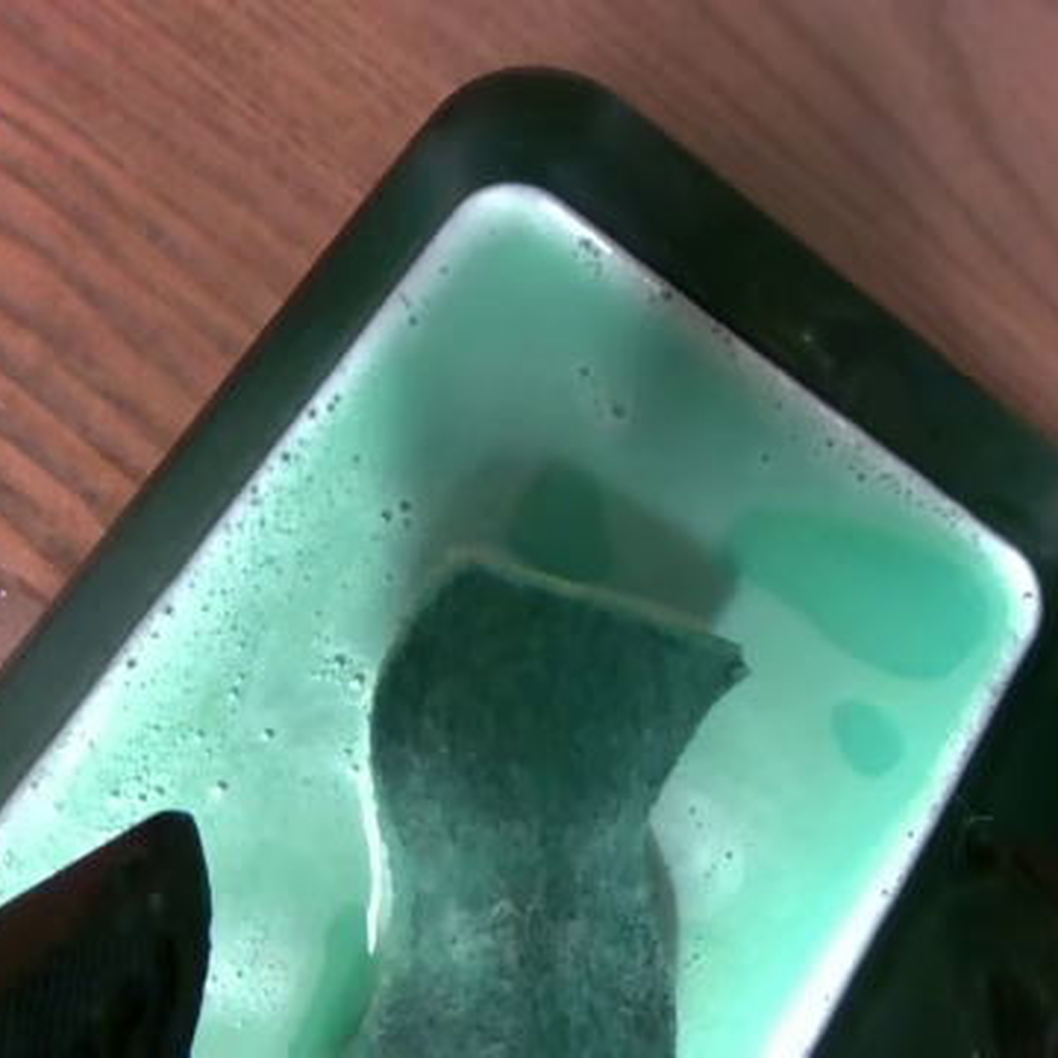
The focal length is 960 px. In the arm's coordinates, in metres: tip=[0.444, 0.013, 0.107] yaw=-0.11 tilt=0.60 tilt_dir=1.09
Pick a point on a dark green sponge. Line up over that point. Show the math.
Dark green sponge: pixel (545, 739)
Where the gripper would land: (460, 757)
Gap right in the picture ≈ 0.016 m
Gap up in the picture ≈ 0.004 m
Picture right, in the arm's axes = (cos(yaw), sin(yaw)) = (cos(-0.11), sin(-0.11)) = (0.994, -0.110)
Picture up, in the arm's axes = (-sin(yaw), cos(yaw)) = (0.110, 0.994)
Move = gap right × picture right + gap up × picture up = 0.016 × (0.994, -0.110) + 0.004 × (0.110, 0.994) = (0.016, 0.002) m
Target = tip + move = (0.444, 0.013) + (0.016, 0.002) = (0.460, 0.015) m
Distance to move = √(0.016² + 0.002²) = 0.016 m
Lined up before the move (within 0.02 m)? 0.016 < 0.02, so yes
